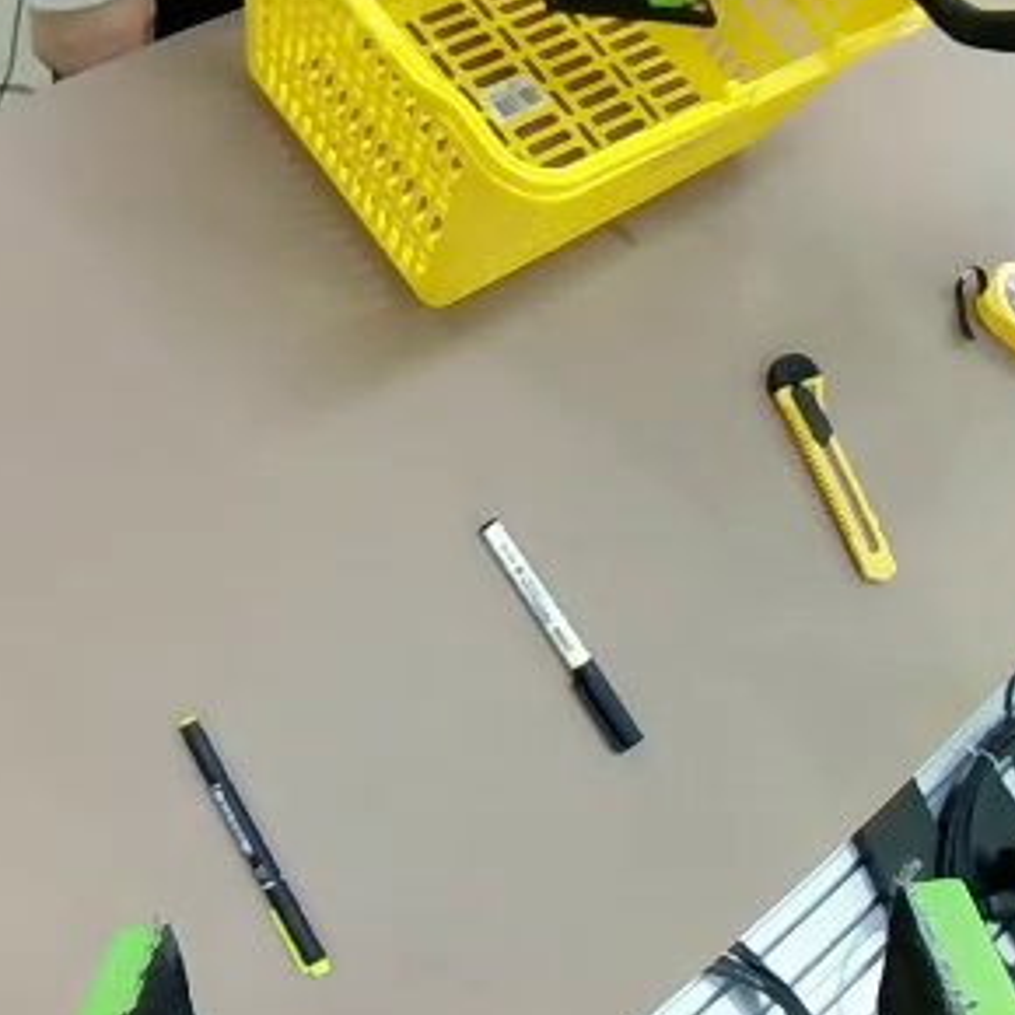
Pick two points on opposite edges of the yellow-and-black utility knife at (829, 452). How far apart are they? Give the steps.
Actual size ~ 14.3 cm
Edges: (783, 360), (891, 576)
Size in pixels = sqrt((891 - 783)**2 + (576 - 360)**2) = 241 px
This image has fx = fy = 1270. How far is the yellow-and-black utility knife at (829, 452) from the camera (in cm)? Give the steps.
Distance from the camera = focal length * actual size / size in pixels = 1270 * 14.3 / 241 = 75.4 cm
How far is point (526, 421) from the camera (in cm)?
68.1
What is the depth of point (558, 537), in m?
0.666
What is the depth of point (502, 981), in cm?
58.8
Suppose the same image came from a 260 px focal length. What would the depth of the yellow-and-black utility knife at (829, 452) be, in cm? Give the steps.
Distance from the camera = focal length * actual size / size in pixels = 260 * 14.3 / 241 = 15.4 cm
